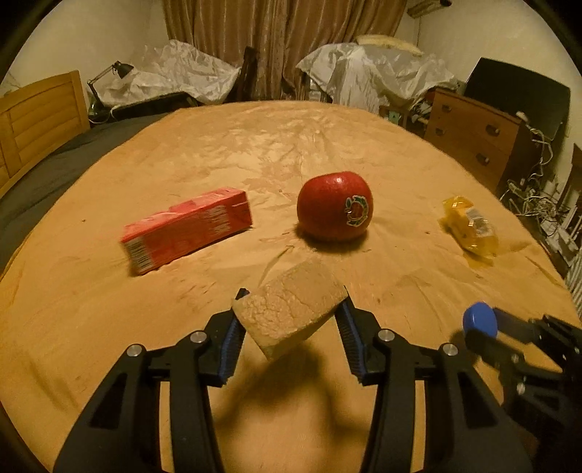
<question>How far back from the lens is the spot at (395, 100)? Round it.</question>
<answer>142 centimeters</answer>
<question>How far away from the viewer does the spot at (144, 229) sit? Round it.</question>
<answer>17 centimeters</answer>
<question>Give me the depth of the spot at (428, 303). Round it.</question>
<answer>18 centimeters</answer>
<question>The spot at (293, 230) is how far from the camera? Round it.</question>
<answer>25 centimeters</answer>
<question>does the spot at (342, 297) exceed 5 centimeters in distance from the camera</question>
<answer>Yes</answer>
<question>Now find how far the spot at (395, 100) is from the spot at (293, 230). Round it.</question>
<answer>184 centimeters</answer>
